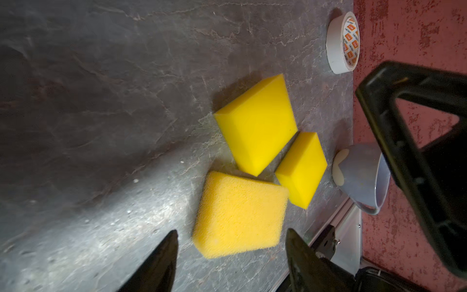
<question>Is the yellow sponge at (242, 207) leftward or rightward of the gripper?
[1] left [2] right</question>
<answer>2</answer>
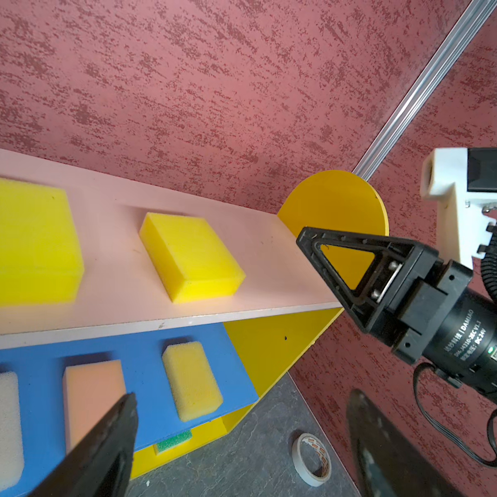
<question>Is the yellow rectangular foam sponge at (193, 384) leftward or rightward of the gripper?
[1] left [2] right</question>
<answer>1</answer>
